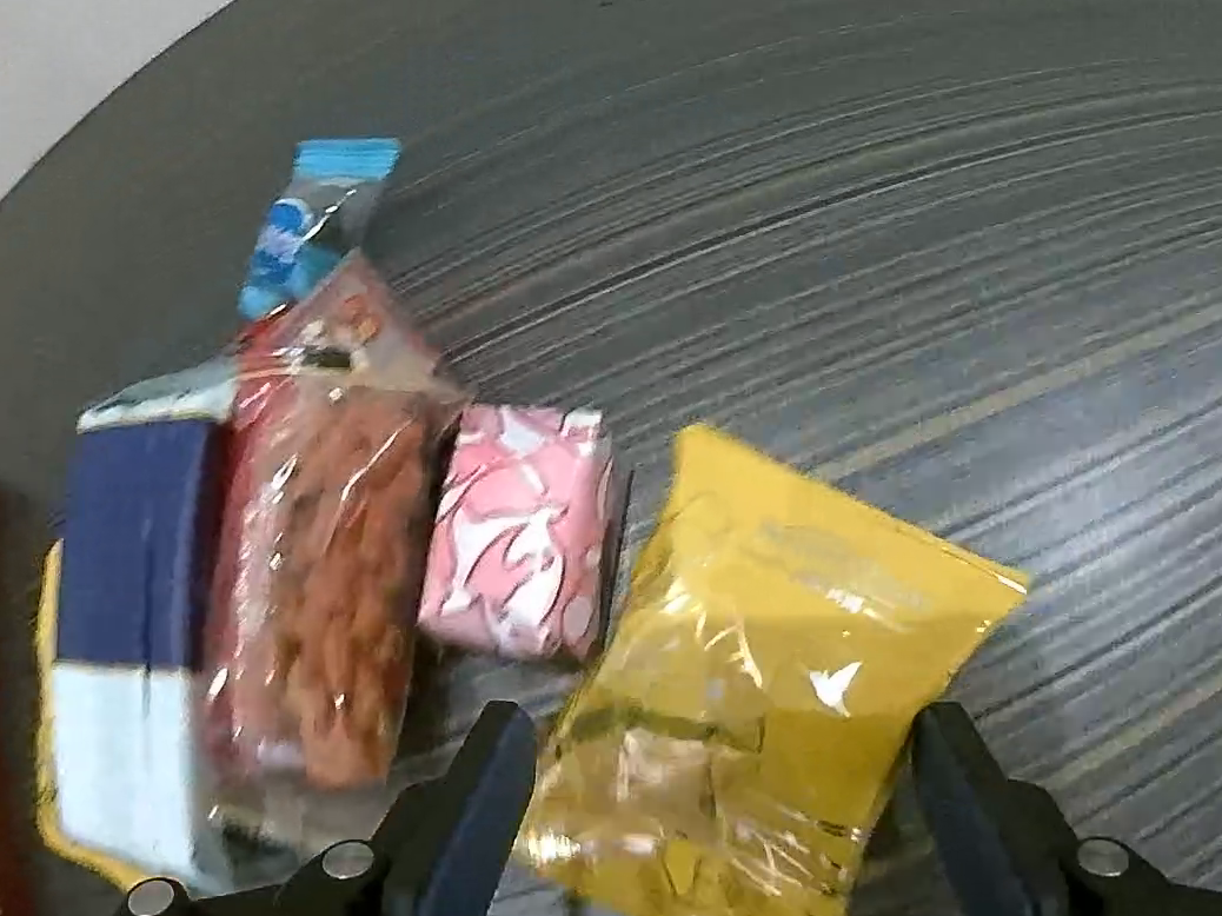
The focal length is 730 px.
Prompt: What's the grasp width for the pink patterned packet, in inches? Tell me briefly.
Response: The true width of the pink patterned packet is 1.3 inches.

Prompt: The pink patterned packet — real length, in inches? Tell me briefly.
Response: The length of the pink patterned packet is about 1.8 inches.

